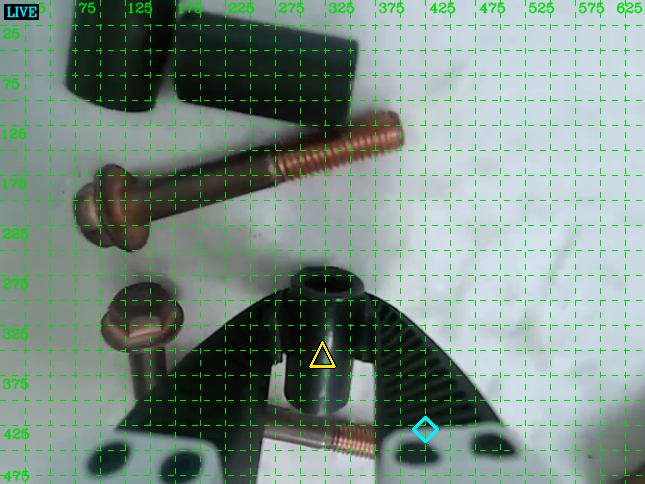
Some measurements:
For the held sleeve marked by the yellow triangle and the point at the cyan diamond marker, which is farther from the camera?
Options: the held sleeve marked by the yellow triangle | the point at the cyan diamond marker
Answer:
the held sleeve marked by the yellow triangle
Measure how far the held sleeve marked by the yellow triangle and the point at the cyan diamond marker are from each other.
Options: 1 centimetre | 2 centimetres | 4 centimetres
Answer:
4 centimetres
